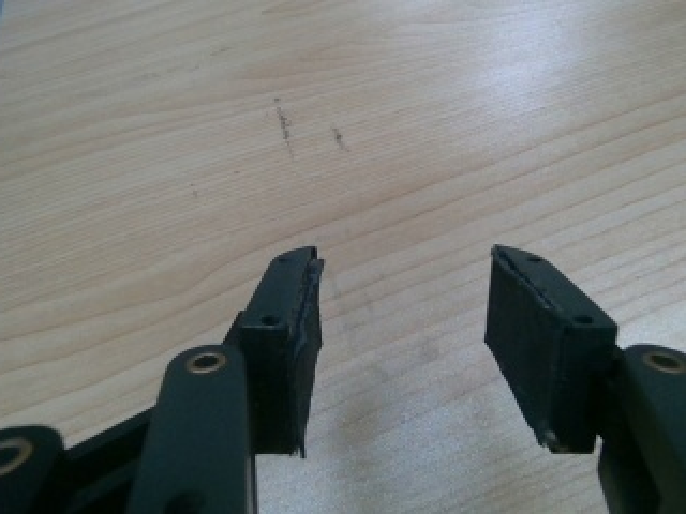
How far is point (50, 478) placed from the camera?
0.054m

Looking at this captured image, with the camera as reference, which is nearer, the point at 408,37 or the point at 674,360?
the point at 674,360

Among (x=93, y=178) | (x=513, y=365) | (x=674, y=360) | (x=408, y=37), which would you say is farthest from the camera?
(x=408, y=37)

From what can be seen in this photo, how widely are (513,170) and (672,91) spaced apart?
0.078 m

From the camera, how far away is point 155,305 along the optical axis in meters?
0.166

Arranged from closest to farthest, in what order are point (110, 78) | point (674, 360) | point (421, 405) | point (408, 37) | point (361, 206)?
point (674, 360), point (421, 405), point (361, 206), point (408, 37), point (110, 78)

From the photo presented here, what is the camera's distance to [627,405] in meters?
0.064

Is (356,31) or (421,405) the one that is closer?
(421,405)

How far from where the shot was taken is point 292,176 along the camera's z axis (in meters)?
0.190

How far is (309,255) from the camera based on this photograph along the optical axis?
101mm

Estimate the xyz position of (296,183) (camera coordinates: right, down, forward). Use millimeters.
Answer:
(-18, -30, 188)

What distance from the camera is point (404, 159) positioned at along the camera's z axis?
0.186 metres

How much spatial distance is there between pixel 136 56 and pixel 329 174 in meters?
0.154

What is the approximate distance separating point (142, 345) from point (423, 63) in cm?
17.2

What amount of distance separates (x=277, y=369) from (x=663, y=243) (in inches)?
5.41

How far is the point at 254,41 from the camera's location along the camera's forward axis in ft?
0.822

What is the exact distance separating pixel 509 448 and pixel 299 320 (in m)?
0.076

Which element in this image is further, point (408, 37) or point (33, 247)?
point (408, 37)

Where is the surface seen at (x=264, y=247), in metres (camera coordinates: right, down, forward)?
(-0.029, -0.004, 0.173)

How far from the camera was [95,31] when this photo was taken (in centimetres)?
28.5

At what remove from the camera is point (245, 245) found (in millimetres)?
175

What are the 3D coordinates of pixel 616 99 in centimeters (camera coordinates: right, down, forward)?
(11.2, -6.4, 18.6)

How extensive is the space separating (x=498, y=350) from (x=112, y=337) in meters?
0.129
